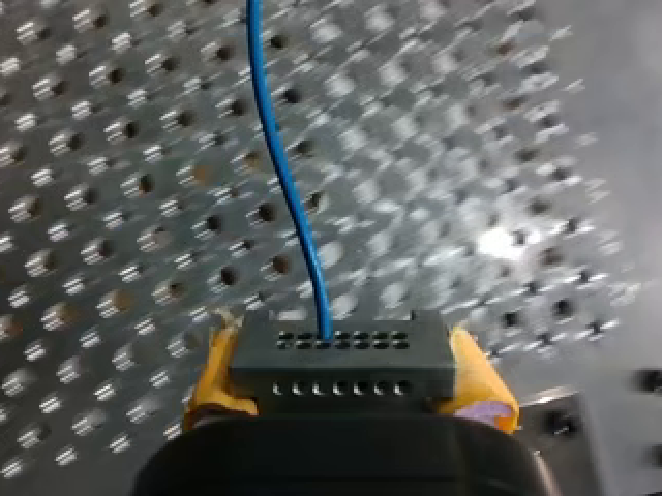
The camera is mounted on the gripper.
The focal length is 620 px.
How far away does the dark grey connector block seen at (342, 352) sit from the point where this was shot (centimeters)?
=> 11.4
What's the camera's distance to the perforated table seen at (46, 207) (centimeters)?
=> 22.2
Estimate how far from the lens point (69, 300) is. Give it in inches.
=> 8.8
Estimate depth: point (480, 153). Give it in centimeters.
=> 23.0
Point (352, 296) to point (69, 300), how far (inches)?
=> 4.0
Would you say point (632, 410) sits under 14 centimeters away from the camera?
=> No.
